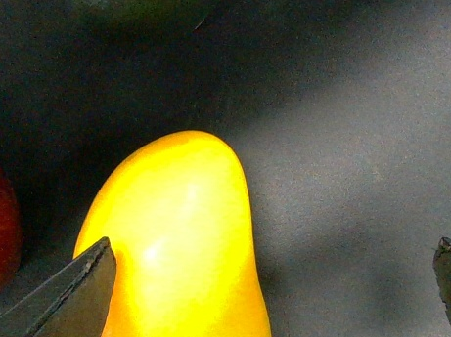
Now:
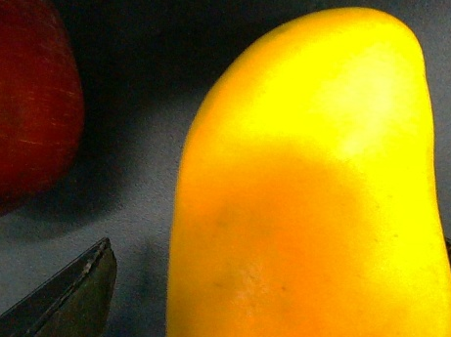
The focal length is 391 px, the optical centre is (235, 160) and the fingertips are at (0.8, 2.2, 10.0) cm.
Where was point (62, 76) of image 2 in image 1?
out of view
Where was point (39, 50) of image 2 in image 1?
out of view
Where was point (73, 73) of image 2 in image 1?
[4, 210]
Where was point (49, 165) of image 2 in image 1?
out of view
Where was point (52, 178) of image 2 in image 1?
[0, 285]
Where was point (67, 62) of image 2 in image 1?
out of view
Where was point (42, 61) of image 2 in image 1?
out of view
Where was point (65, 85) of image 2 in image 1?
out of view
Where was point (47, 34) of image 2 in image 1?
out of view
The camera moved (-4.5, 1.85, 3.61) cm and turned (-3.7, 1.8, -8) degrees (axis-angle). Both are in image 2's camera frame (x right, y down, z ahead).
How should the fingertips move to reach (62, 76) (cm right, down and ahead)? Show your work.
Same point in image 1: out of view, so can't triangulate
Depth ≈ 8.8 cm
Right of the camera = (x − centre x) × depth ÷ focal length = (62 − 235) × 8.8 ÷ 391 = -3.9 cm
Down from the camera = (y − centre y) × depth ÷ focal length = (76 − 160) × 8.8 ÷ 391 = -1.9 cm
Offset = (right, down, depth) − fingertips = (-3.9, -1.9, 8.8) − (0.8, 2.2, 10.0) = (-4.7, -4.1, -1.2) cm
Between the fingers? no
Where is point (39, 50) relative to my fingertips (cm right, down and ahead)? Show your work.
Same point in image 1: out of view, so can't triangulate
Depth ≈ 8.2 cm
Right of the camera = (x − centre x) × depth ÷ focal length = (39 − 235) × 8.2 ÷ 391 = -4.1 cm
Down from the camera = (y − centre y) × depth ÷ focal length = (50 − 160) × 8.2 ÷ 391 = -2.3 cm
Offset = (right, down, depth) − fingertips = (-4.1, -2.3, 8.2) − (0.8, 2.2, 10.0) = (-4.9, -4.5, -1.8) cm
Between the fingers? no
